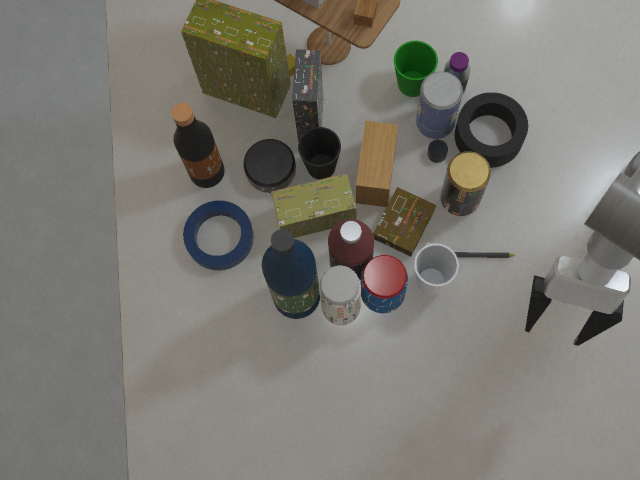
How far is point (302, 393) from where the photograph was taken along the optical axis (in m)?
1.40

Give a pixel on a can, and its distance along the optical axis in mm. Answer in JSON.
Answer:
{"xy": [269, 165], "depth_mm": 1472}

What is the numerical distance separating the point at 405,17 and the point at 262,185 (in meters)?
0.41

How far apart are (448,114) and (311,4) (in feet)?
0.90

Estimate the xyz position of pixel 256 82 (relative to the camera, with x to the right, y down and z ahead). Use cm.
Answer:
(-10.1, -24.9, 142.6)

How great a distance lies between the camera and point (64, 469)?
7.273 feet

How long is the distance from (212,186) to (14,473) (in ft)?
3.72

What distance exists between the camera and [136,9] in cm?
160.8

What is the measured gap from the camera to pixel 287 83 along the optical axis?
1.52 m

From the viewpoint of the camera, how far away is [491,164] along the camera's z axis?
4.858 ft

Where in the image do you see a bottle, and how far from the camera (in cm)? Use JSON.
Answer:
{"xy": [196, 147], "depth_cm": 135.7}

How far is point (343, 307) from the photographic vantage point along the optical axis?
1302 mm

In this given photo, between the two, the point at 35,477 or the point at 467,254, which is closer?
the point at 467,254

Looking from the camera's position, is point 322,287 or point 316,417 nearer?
point 322,287

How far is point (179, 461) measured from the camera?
137.1 cm

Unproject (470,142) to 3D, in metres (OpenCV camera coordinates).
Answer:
(0.244, -0.158, 1.457)

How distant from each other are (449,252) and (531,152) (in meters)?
0.27

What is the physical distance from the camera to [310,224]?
1.43 m

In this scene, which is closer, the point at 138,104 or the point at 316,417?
the point at 316,417
